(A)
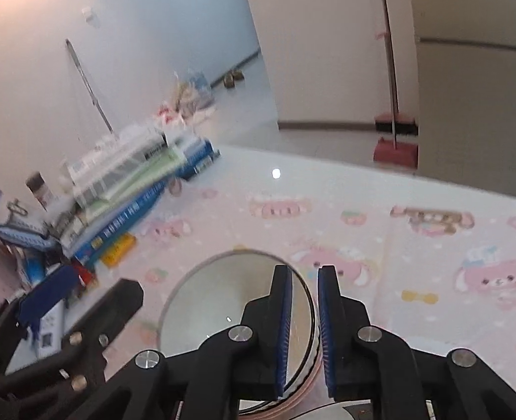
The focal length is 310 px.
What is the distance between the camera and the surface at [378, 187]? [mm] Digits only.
361
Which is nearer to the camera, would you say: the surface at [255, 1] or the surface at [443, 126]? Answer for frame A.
surface at [443, 126]
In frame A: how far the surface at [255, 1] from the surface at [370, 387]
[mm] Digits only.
1837
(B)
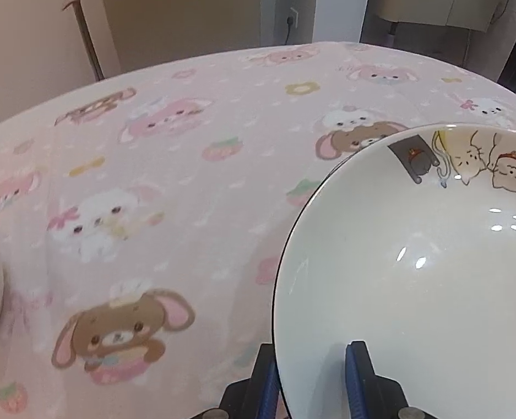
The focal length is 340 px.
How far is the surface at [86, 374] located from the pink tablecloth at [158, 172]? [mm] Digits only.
156
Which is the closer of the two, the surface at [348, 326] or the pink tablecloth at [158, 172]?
surface at [348, 326]
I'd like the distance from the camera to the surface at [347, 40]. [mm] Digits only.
1350
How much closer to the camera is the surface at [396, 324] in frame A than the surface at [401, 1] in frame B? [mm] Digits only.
981
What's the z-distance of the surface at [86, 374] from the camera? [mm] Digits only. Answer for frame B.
164
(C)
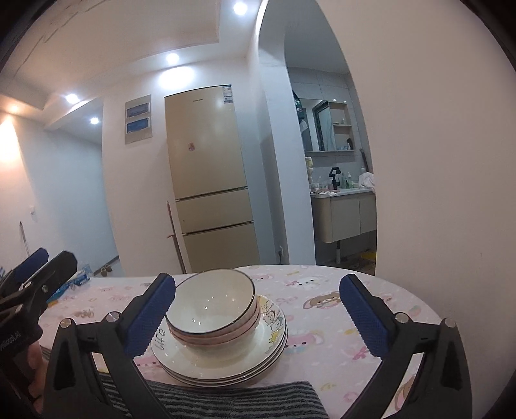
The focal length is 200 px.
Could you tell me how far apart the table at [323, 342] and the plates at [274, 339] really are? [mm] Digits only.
81
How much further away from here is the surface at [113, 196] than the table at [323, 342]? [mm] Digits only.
1402
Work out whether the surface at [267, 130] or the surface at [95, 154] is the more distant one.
surface at [95, 154]
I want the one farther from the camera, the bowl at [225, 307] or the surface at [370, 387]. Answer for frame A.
bowl at [225, 307]
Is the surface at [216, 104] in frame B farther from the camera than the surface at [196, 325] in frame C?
yep
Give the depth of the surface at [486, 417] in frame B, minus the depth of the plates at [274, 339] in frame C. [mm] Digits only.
-134
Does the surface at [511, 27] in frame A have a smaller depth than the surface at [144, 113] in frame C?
yep
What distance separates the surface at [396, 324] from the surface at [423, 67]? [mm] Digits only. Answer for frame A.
975
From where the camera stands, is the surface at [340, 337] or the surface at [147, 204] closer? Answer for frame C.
surface at [340, 337]
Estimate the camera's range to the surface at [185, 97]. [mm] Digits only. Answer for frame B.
325
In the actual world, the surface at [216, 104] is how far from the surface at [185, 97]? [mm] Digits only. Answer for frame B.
39
